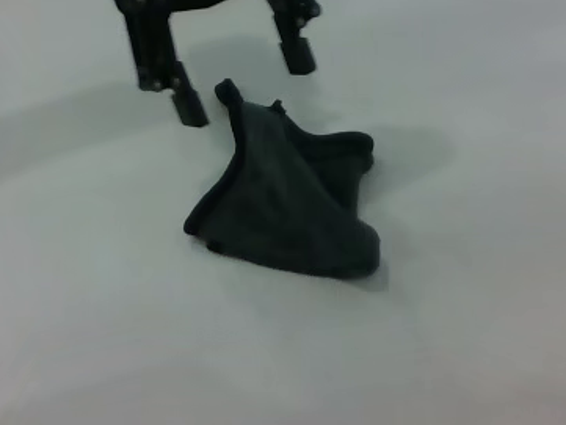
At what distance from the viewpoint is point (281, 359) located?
43.0 centimetres

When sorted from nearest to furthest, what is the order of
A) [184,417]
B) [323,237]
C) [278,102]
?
[184,417] → [323,237] → [278,102]

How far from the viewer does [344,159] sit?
20.42 inches

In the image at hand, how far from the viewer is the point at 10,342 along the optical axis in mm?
438

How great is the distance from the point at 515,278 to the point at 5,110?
0.323 meters

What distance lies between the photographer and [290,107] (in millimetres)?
590

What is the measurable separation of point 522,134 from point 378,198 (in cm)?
10.9

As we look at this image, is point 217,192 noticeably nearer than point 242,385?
No

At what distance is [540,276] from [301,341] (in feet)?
0.411

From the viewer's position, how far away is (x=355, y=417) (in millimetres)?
405

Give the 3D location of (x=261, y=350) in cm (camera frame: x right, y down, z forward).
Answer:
(-1.0, 6.3, 43.4)

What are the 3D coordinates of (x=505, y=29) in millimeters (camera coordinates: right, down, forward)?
(154, -127, 663)

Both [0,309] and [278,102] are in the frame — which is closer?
[0,309]

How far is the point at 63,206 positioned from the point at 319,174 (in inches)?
5.52

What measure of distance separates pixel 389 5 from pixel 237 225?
281mm

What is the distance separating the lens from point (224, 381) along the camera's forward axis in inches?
16.54

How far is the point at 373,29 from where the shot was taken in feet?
2.183

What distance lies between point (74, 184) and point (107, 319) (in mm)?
110

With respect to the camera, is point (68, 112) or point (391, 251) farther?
point (68, 112)

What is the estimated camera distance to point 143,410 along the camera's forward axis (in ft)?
1.337

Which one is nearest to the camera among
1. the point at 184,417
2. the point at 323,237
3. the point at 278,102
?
the point at 184,417

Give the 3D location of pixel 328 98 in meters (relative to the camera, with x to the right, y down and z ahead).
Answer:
(0.029, -0.072, 0.598)

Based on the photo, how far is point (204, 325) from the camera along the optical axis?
0.446 metres
